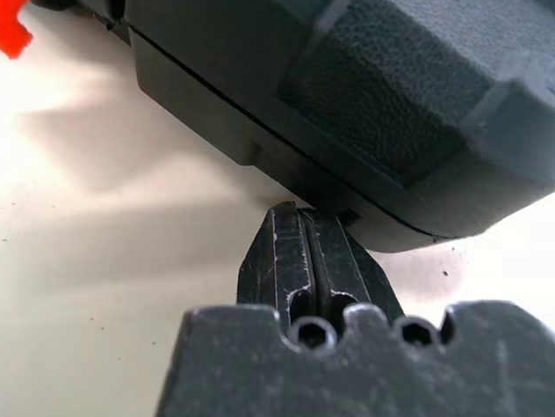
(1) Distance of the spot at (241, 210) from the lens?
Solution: 10.8 cm
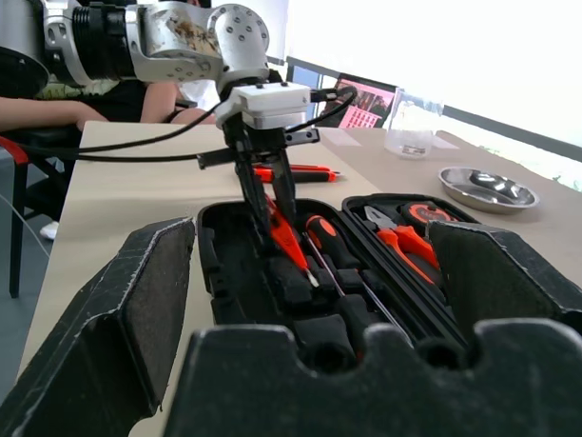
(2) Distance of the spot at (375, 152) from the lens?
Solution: 70.1 cm
